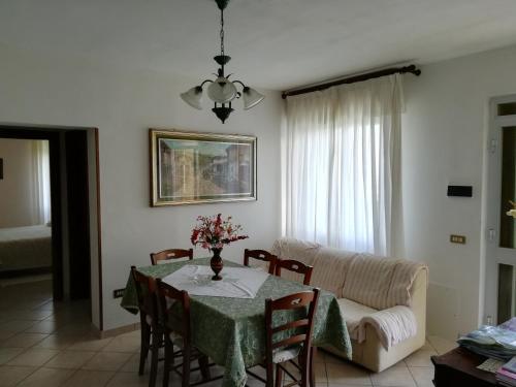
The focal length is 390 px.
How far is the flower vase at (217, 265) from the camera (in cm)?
293.2
